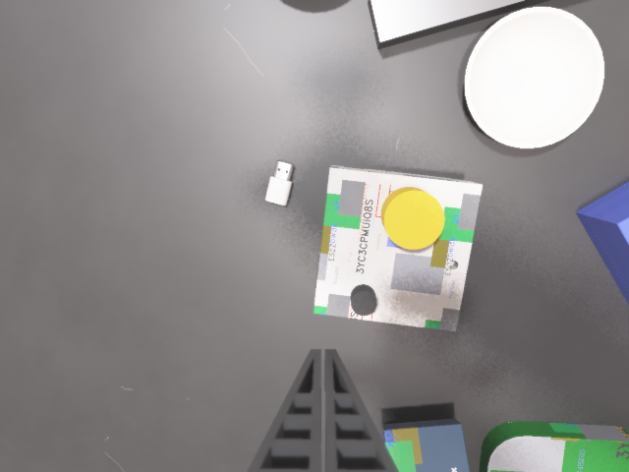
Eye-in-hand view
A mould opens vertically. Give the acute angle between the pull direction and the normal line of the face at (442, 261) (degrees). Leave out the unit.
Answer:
0
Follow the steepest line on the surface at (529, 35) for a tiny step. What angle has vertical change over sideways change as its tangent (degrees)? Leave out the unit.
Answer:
39
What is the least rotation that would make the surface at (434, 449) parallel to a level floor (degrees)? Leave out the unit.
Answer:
27
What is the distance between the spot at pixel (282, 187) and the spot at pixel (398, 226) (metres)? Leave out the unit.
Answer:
0.097
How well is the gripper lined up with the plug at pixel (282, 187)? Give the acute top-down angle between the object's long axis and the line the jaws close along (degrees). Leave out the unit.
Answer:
75
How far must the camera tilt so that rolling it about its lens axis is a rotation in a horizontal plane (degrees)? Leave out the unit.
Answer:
12
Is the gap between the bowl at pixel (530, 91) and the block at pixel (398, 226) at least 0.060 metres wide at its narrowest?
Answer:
No.
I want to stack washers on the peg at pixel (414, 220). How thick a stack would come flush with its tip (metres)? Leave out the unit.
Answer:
0.025
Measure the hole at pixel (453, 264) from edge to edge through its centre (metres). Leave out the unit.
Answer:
0.006
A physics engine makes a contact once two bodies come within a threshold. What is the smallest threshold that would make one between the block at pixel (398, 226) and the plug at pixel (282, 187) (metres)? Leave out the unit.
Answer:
0.027
